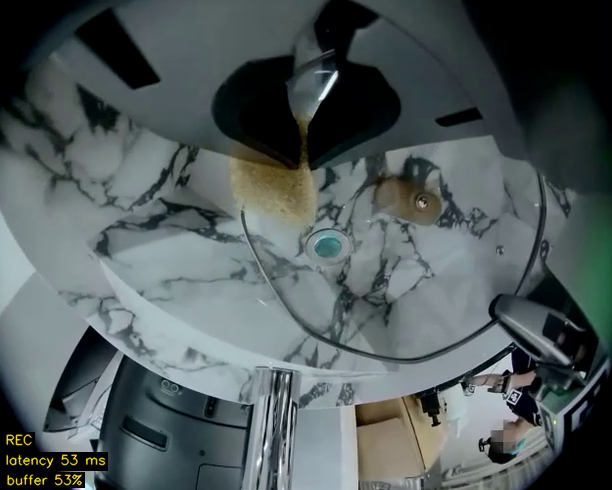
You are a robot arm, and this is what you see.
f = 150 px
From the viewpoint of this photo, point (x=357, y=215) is 16.5 centimeters away.
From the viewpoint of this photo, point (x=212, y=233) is 13.6 centimeters away.
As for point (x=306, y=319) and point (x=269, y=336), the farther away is point (x=306, y=319).
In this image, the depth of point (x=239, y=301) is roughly 11.2 centimeters.
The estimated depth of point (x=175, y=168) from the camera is 10.6 centimeters.
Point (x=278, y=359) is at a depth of 9.9 centimeters.
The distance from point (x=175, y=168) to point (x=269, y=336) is 18.0 centimeters.
